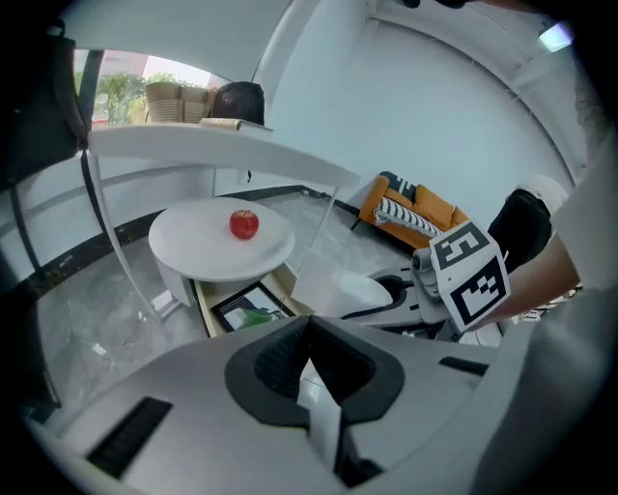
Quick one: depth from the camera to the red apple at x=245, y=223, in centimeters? Around 36.2 cm.
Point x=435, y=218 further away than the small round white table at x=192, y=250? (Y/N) Y.
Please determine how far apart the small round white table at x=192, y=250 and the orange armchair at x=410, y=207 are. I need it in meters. Around 1.822 m.
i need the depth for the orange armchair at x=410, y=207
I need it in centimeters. Around 139.4 cm.
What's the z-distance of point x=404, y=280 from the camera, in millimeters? Around 174 mm.
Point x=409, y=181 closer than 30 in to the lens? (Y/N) N.
